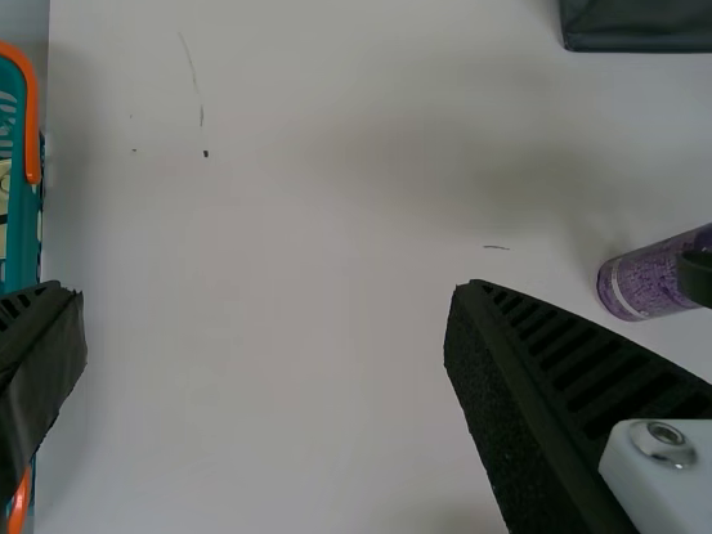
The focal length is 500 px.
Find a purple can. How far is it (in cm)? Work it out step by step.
Location: (636, 281)
Opposite edges: (650, 245), (672, 312)
Size in pixels = sqrt((672 - 650)^2 + (312 - 245)^2) = 71 px
Real size: about 5.3 cm
Depth = focal length * real size / size in pixels = 500 * 5.3 / 71 = 37.3 cm
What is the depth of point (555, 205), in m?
0.443
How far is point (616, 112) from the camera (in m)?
0.476
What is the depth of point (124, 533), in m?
0.338
